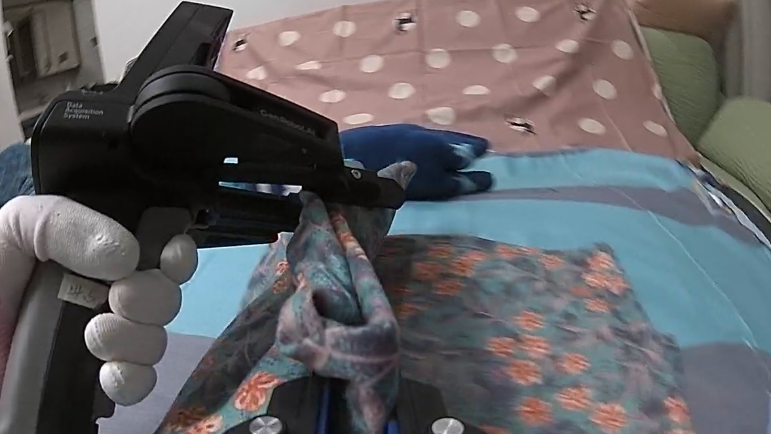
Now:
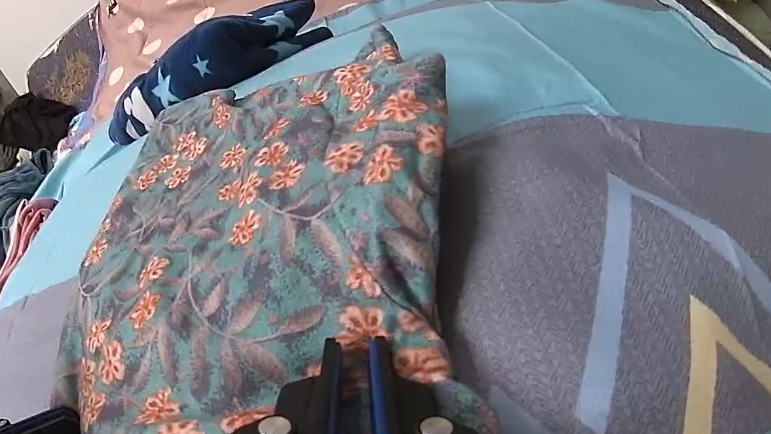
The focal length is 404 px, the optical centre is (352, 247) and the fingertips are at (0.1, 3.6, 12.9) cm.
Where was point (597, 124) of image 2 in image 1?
[750, 352]
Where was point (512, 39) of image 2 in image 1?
[686, 263]
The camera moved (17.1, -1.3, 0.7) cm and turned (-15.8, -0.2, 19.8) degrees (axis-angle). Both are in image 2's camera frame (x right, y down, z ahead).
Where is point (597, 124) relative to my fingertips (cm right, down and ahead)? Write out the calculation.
In image 1: (750, 352)
Lens distortion: too large to triangulate
Depth by eye ≈ 16.8 cm
Right of the camera ≈ 12.2 cm
Down from the camera ≈ -6.2 cm
From the fingertips = (right, down, depth) - fingertips = (12.2, -6.2, 16.8) - (0.1, 3.6, 12.9) = (12.1, -9.8, 3.9) cm
Between the fingers? no
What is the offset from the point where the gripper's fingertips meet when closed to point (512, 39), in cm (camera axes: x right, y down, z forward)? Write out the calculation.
In image 1: (686, 263)
Lens distortion: too large to triangulate
Depth by eye ≈ 26.0 cm
Right of the camera ≈ 12.1 cm
Down from the camera ≈ -15.8 cm
From the fingertips = (right, down, depth) - fingertips = (12.1, -15.8, 26.0) - (0.1, 3.6, 12.9) = (12.0, -19.4, 13.1) cm
Between the fingers? no
